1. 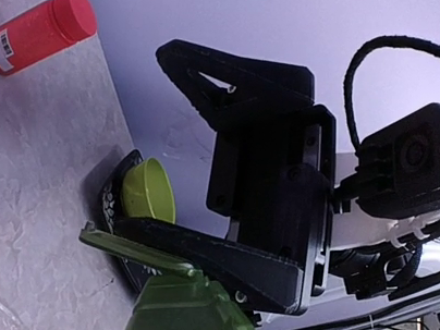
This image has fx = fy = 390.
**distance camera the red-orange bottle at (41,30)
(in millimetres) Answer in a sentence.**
That's 309 millimeters.

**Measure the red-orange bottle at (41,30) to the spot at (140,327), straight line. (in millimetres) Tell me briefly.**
321 millimeters or so.

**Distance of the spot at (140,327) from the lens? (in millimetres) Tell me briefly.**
Maybe 68 millimeters.

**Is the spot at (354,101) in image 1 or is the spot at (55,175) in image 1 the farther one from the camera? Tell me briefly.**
Probably the spot at (354,101) in image 1.

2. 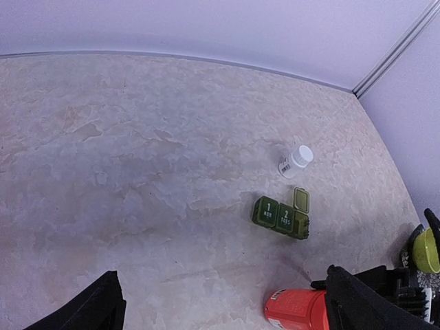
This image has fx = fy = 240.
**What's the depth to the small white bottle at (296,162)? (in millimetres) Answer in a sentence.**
It's 369 millimeters away.

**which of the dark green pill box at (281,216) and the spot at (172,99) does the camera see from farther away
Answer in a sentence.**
It's the spot at (172,99).

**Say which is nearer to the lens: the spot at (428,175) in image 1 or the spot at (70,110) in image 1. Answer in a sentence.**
Pretty sure it's the spot at (428,175) in image 1.

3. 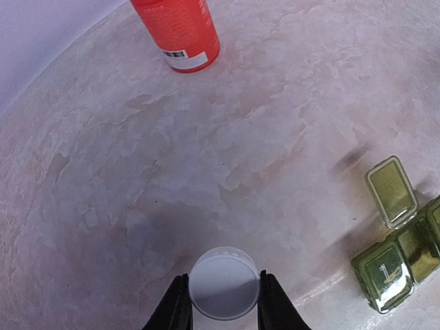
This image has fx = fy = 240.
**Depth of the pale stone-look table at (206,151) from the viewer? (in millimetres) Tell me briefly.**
About 183 millimeters from the camera.

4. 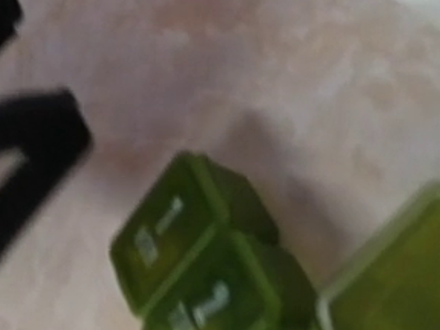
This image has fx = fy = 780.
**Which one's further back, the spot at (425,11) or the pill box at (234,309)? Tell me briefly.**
the pill box at (234,309)

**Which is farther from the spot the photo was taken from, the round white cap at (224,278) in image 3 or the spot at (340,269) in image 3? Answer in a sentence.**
The spot at (340,269) in image 3 lies farther out.

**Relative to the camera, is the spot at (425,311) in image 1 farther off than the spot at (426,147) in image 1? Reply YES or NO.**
YES

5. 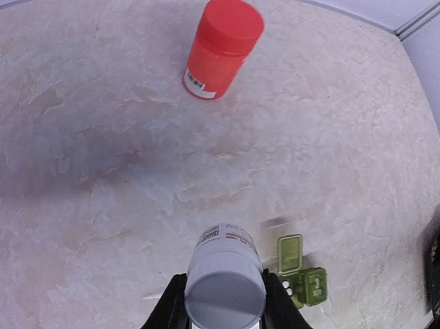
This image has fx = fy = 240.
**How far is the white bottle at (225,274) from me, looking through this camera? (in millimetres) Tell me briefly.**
Around 74 millimeters.

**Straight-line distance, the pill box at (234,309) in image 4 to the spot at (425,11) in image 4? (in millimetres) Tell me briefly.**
76 millimeters or so.

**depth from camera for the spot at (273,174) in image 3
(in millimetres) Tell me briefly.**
Estimated at 167 millimeters.

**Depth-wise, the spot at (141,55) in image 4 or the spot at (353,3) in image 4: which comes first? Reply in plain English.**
The spot at (353,3) in image 4, by the look of it.

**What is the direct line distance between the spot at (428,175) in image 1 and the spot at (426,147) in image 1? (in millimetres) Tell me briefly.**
Around 10 millimeters.

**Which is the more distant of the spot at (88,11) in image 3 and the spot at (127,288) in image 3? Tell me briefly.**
the spot at (88,11) in image 3

